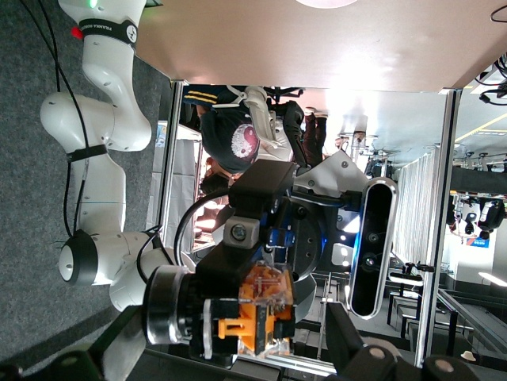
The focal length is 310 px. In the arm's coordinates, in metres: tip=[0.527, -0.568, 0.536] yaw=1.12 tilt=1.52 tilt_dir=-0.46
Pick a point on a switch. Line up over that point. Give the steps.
Switch: at (257, 318)
Where the gripper would land: (241, 261)
Offset right in the image: about 0.011 m
Offset up in the image: about 0.022 m (as if seen from straight overhead; perspective puts the point's pixel below the landing spot)
Image right, in the arm's axes = (cos(yaw), sin(yaw)) = (cos(1.12), sin(1.12)) = (0.436, 0.900)
Image up, in the arm's axes = (-sin(yaw), cos(yaw)) = (-0.900, 0.436)
Move = offset right * image right + offset up * image up = 0.011 * (0.436, 0.900) + 0.022 * (-0.900, 0.436) = (-0.015, 0.019) m
New position = tip + move = (0.527, -0.568) + (-0.015, 0.019) = (0.512, -0.549) m
Distance to move = sqrt((-0.015)^2 + 0.019^2) = 0.024 m
Lined up before moving (within 0.02 m)? 0.024 >= 0.02, so no
